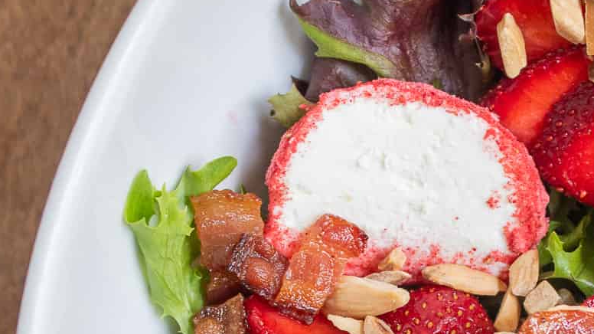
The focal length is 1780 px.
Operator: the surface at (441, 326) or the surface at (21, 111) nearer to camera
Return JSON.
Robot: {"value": "surface at (441, 326)"}
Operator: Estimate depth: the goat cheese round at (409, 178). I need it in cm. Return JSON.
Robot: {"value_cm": 32.4}
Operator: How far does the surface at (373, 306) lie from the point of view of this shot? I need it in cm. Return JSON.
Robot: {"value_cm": 32.0}
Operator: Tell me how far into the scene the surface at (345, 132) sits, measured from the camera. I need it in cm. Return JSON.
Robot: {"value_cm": 32.3}
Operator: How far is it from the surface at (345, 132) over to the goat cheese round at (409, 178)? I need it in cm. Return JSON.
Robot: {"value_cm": 1.4}
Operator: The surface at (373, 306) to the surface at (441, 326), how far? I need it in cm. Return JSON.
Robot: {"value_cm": 1.3}
